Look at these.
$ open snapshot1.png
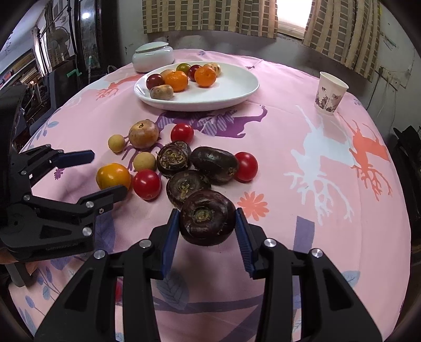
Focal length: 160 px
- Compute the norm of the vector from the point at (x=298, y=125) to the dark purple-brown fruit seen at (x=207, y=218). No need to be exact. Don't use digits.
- two hundred thirty-eight millimetres
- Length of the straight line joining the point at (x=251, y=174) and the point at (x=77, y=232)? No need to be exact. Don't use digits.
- one hundred sixty-six millimetres
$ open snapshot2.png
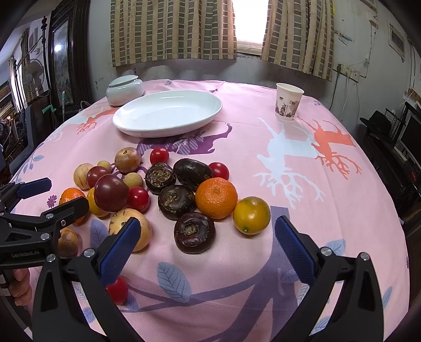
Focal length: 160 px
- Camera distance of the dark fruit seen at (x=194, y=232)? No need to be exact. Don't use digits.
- one hundred forty-five millimetres
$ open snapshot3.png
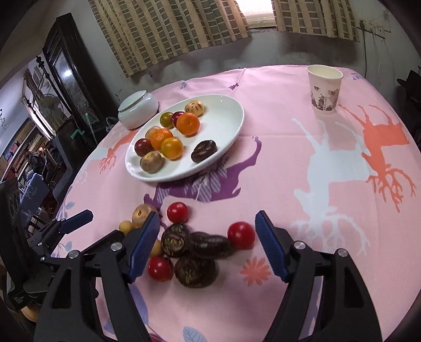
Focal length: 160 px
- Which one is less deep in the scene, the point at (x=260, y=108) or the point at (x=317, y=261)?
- the point at (x=317, y=261)
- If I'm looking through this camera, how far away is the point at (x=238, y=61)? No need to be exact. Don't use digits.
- eight hundred ten millimetres
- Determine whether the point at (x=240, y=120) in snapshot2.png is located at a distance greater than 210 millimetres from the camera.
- yes
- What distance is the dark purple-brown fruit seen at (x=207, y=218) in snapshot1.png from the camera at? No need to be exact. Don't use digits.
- one hundred nine millimetres
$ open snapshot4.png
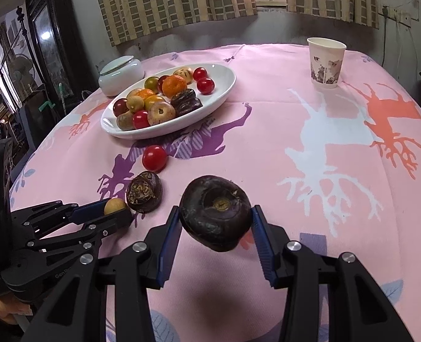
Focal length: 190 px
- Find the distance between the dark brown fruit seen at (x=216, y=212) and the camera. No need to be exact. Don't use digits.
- one hundred seven millimetres
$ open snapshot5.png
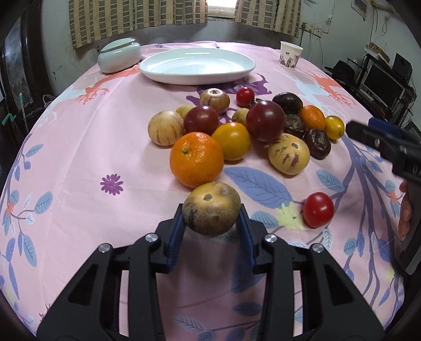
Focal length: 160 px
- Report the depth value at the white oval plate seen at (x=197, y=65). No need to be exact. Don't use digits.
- three hundred thirty-five millimetres
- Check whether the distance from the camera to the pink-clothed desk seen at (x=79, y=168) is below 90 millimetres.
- no
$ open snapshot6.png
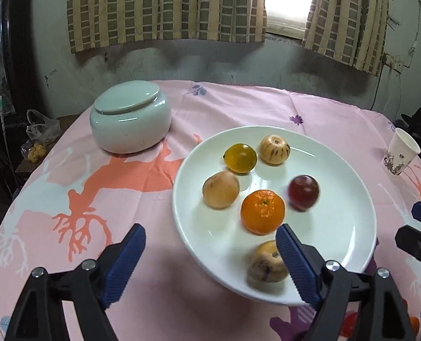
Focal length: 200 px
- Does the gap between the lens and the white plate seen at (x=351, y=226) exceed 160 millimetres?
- yes
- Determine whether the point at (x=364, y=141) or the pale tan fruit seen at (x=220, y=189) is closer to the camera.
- the pale tan fruit seen at (x=220, y=189)
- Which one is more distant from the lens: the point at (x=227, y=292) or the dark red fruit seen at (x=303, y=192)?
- the dark red fruit seen at (x=303, y=192)
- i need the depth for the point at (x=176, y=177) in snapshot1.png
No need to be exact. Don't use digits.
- one hundred fifty-eight millimetres
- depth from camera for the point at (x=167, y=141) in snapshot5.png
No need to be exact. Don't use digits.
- one hundred sixty-six millimetres
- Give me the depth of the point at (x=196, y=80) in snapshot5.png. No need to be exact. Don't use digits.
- two hundred thirty-seven millimetres
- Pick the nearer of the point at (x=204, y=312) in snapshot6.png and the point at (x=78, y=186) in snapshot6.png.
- the point at (x=204, y=312) in snapshot6.png
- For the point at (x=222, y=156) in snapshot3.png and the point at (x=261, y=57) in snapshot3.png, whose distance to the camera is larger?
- the point at (x=261, y=57) in snapshot3.png
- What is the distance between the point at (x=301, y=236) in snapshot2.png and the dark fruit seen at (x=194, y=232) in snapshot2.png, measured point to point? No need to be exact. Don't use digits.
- ninety-eight millimetres
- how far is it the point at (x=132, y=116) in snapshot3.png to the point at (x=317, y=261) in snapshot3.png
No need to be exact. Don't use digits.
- five hundred nine millimetres
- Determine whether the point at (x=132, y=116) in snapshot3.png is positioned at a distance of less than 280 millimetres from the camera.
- no
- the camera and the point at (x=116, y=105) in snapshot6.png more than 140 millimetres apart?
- yes
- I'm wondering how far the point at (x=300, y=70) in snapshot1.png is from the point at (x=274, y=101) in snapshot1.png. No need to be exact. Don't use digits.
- seven hundred ninety millimetres
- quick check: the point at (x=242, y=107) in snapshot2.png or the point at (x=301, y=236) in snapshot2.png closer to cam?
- the point at (x=301, y=236) in snapshot2.png
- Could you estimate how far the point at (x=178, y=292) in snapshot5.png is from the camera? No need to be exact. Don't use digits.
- eighty-eight millimetres
